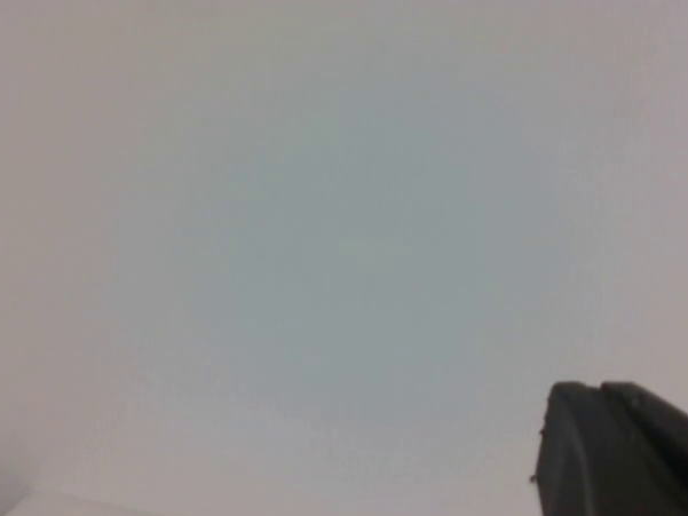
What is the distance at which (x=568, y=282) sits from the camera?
1.578 feet

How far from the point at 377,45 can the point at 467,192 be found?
11.2 cm

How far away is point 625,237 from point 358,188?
181 millimetres

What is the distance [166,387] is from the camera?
20.23 inches

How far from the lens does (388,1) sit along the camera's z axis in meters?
0.432

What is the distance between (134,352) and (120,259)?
7.2 cm

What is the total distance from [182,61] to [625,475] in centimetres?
41.8

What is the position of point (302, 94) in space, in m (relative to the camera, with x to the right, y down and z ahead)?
(-0.027, -0.106, 0.449)

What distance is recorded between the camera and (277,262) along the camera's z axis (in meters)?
0.484

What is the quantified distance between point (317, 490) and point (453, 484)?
10.4cm

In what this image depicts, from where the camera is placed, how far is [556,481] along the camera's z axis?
0.351 ft

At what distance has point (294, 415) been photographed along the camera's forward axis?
51.6cm

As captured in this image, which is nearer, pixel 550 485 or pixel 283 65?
pixel 550 485

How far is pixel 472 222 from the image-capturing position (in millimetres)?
470

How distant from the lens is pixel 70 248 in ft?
1.595

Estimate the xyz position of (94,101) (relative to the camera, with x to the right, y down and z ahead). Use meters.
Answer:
(-0.164, -0.103, 0.456)

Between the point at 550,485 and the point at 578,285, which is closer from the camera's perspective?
the point at 550,485

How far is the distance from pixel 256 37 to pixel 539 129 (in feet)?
0.622

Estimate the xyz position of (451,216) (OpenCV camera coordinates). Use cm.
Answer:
(7.3, -2.8, 47.0)

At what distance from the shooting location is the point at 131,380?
513mm
